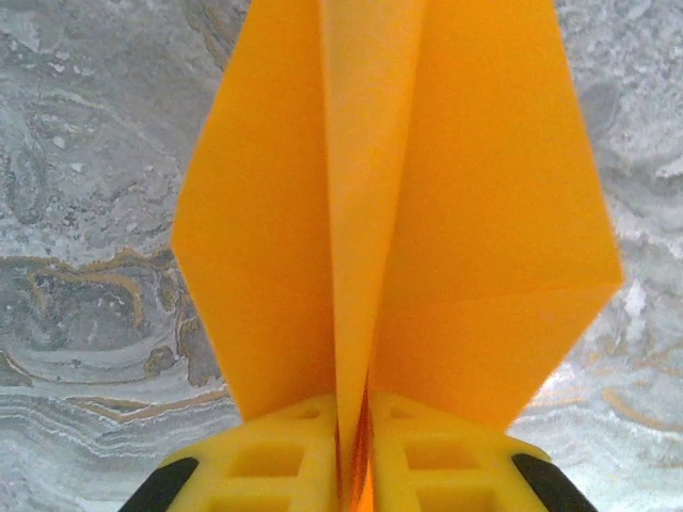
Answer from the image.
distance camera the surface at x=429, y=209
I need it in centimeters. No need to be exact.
8
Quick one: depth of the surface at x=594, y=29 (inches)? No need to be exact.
4
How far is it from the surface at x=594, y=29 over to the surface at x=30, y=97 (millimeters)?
136
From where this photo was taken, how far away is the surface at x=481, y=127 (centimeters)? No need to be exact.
8
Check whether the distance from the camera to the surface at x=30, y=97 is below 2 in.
No
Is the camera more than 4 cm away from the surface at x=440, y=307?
Yes
